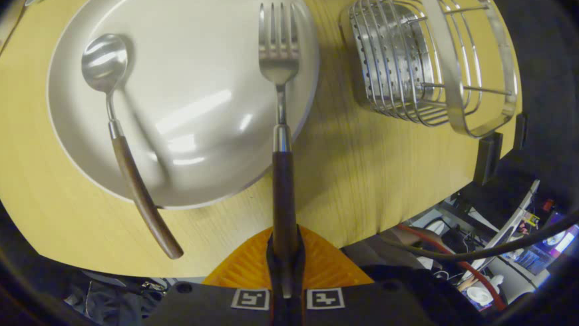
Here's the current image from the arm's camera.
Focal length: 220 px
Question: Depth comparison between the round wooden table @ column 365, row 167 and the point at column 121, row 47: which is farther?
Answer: The round wooden table @ column 365, row 167.

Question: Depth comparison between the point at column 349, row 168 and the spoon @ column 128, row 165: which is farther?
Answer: The point at column 349, row 168.

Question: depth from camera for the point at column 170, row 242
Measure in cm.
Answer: Depth: 12.3 centimeters.

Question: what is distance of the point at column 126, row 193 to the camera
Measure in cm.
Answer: It's roughly 12.5 centimeters from the lens.

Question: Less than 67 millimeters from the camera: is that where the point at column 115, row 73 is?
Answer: no

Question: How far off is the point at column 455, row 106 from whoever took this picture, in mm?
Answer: Maybe 63 millimeters.

